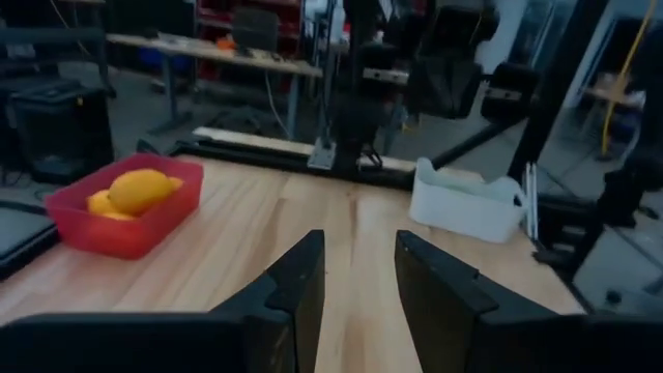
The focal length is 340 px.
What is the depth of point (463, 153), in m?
0.698
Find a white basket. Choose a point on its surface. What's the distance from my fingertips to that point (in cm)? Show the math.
Where the fingertips would meet: pixel (365, 248), depth ≈ 11.0 cm
White basket: pixel (459, 205), depth ≈ 58.1 cm
Forward = object depth − fingertip depth = 58.1 − 11.0 = 47.1 cm
Right of the fingertips ≈ 20.7 cm
Down from the fingertips ≈ 0.9 cm
Distance = √(forward² + right² + down²) = √(47.1² + 20.7² + 0.9²) = 51.5 cm
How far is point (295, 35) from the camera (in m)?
3.178
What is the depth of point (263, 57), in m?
2.790
